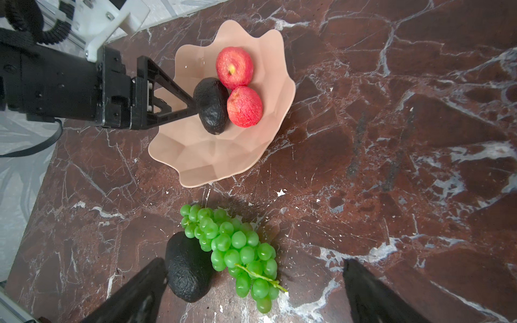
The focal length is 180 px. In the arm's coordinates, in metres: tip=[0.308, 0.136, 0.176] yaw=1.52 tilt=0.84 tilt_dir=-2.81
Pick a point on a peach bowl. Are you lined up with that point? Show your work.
Peach bowl: at (207, 157)
Spot straight below the gripper: (301, 240)
Gap right in the picture ≈ -0.143 m
Gap up in the picture ≈ 0.117 m
Picture right, in the arm's axes = (cos(yaw), sin(yaw)) = (cos(1.52), sin(1.52)) = (0.051, 0.999)
Picture up, in the arm's axes = (-sin(yaw), cos(yaw)) = (-0.999, 0.051)
Move = gap right · picture right + gap up · picture up = -0.143 · (0.051, 0.999) + 0.117 · (-0.999, 0.051) = (-0.124, -0.137) m
Target = tip + move = (0.308, 0.136) + (-0.124, -0.137) = (0.184, -0.001) m
Distance to move = √((-0.124)² + (-0.137)²) = 0.185 m
Lined up (within 0.02 m)? 0.185 ≥ 0.02, so no
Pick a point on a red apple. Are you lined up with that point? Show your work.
Red apple: at (234, 64)
Spot straight below the gripper: (301, 240)
Gap right in the picture ≈ -0.072 m
Gap up in the picture ≈ 0.230 m
Picture right, in the arm's axes = (cos(yaw), sin(yaw)) = (cos(1.52), sin(1.52)) = (0.051, 0.999)
Picture up, in the arm's axes = (-sin(yaw), cos(yaw)) = (-0.999, 0.051)
Move = gap right · picture right + gap up · picture up = -0.072 · (0.051, 0.999) + 0.230 · (-0.999, 0.051) = (-0.233, -0.060) m
Target = tip + move = (0.308, 0.136) + (-0.233, -0.060) = (0.075, 0.076) m
Distance to move = √((-0.233)² + (-0.060)²) = 0.241 m
Lined up (within 0.02 m)? 0.241 ≥ 0.02, so no
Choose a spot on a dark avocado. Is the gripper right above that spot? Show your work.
Dark avocado: at (210, 92)
Spot straight below the gripper: (301, 240)
Gap right in the picture ≈ -0.119 m
Gap up in the picture ≈ 0.204 m
Picture right, in the arm's axes = (cos(yaw), sin(yaw)) = (cos(1.52), sin(1.52)) = (0.051, 0.999)
Picture up, in the arm's axes = (-sin(yaw), cos(yaw)) = (-0.999, 0.051)
Move = gap right · picture right + gap up · picture up = -0.119 · (0.051, 0.999) + 0.204 · (-0.999, 0.051) = (-0.210, -0.108) m
Target = tip + move = (0.308, 0.136) + (-0.210, -0.108) = (0.098, 0.028) m
Distance to move = √((-0.210)² + (-0.108)²) = 0.236 m
Lined up (within 0.02 m)? 0.236 ≥ 0.02, so no
